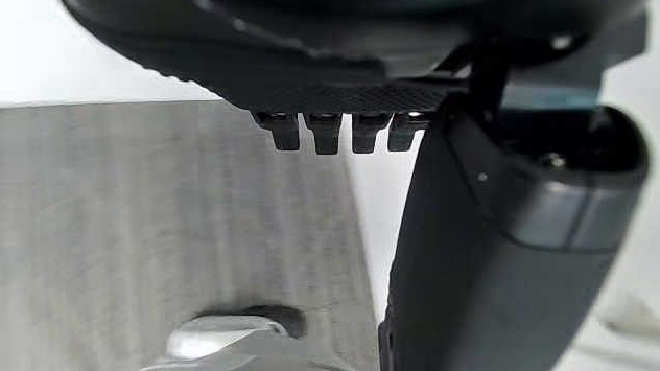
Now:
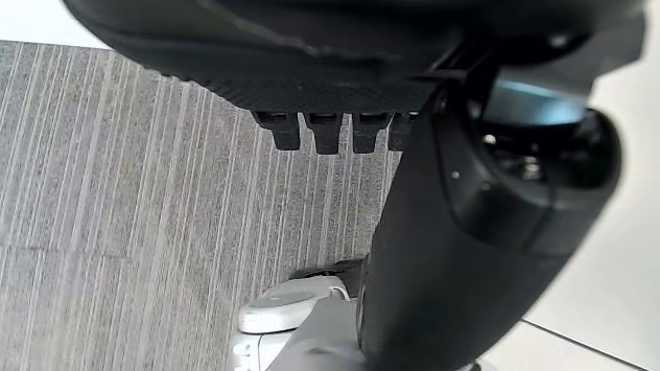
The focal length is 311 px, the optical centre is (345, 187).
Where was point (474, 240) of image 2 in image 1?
on the gripper
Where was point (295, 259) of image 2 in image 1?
[194, 302]
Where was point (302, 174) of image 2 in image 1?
[186, 206]
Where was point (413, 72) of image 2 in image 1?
on the gripper
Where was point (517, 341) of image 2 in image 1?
hidden
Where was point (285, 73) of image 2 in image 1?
on the gripper
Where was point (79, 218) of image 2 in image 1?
out of view
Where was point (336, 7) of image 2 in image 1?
on the gripper
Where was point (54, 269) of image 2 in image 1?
out of view
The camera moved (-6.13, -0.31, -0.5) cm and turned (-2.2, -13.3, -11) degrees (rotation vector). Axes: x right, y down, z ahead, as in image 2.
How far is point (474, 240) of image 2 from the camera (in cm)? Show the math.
Same point in image 1: it moves with the camera, so can't triangulate
Depth ≈ 5.4 cm
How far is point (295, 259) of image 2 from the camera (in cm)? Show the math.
Same point in image 1: (194, 302)
Lens distortion: small
With the camera's turn undone = (194, 302) rotated by (2.2, 13.3, 11) degrees = (261, 258)
Shift in x = 261 - 295 = -34 px
Pixels from centre = 261 - 345 = -84 px
Depth = (focal length · move right - pixels from centre · move ahead) / shift = (311 · (-6.13) - (-84) · (-0.5)) / (-34) = (-1906.43 - 42) / (-34) = -1948.43 / (-34) = 57.3 cm
